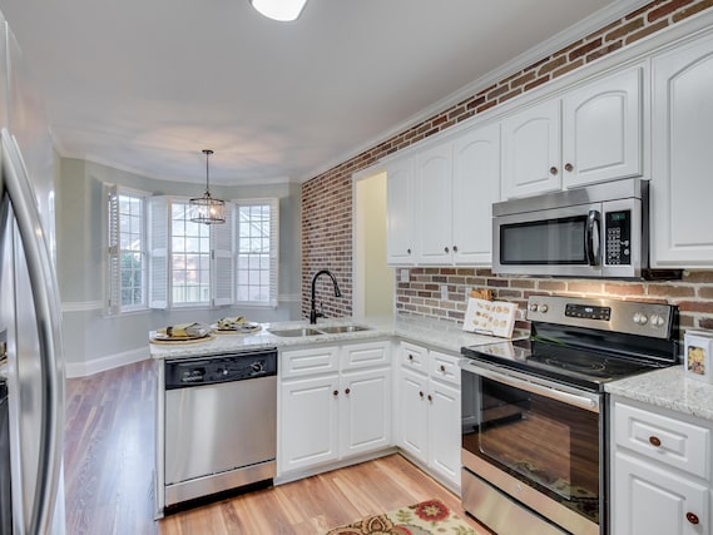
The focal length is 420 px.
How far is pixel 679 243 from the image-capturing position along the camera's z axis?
1.61 m

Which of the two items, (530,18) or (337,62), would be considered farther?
(337,62)

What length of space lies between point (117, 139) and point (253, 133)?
1.45 metres

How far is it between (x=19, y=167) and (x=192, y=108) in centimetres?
305

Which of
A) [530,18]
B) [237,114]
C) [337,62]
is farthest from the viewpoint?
[237,114]

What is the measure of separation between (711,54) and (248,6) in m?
1.95

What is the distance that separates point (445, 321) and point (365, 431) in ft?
3.28

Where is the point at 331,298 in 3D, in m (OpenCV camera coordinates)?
(-0.30, 0.38, 5.10)

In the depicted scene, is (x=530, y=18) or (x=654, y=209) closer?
(x=654, y=209)

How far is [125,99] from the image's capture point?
10.5ft

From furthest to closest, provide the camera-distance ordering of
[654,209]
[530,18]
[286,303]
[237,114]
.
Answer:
[286,303], [237,114], [530,18], [654,209]

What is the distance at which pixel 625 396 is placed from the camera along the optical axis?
1.49 metres

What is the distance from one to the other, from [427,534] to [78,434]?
274cm

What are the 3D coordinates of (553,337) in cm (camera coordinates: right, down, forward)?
(108, 39, 232)

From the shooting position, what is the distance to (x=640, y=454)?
1464 mm

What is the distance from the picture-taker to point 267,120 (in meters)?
3.68

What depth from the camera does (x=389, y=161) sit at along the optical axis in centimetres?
338

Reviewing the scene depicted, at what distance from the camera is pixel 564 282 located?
7.65ft

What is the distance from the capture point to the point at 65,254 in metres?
4.82

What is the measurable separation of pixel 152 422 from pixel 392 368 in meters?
2.10

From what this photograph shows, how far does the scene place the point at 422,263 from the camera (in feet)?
9.90

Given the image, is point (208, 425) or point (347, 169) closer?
point (208, 425)

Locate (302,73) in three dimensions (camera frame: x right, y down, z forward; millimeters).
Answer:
(-353, -1273, 2766)
